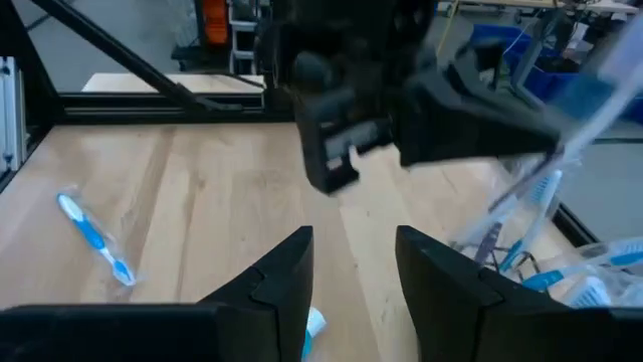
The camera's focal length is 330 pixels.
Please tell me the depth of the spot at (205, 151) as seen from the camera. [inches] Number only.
19.5

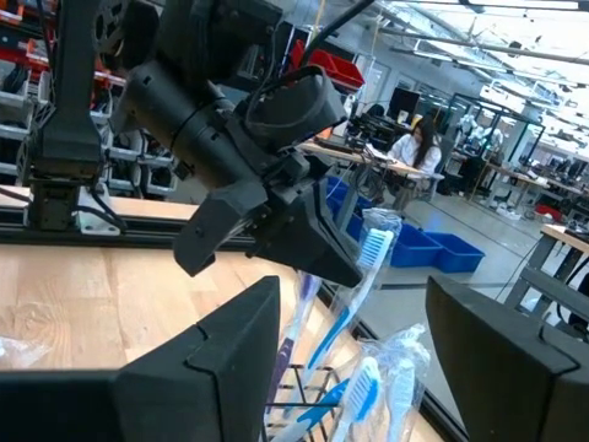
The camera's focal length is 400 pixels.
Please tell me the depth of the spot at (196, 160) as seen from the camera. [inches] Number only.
10.2

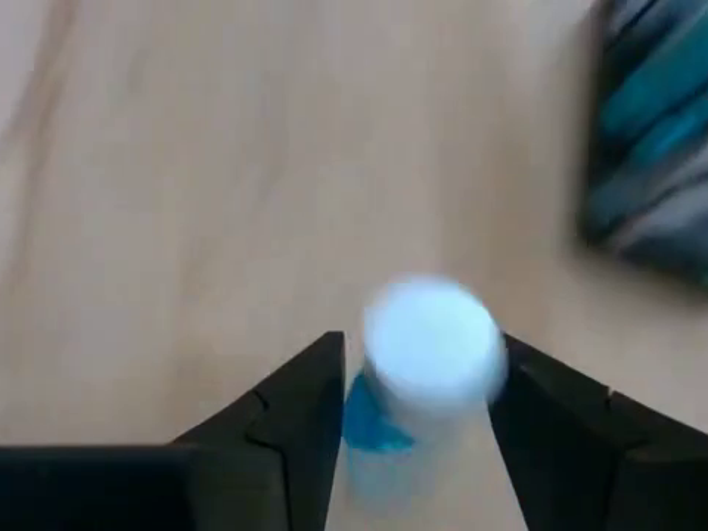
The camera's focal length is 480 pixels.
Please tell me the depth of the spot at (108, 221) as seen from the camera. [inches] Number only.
6.3

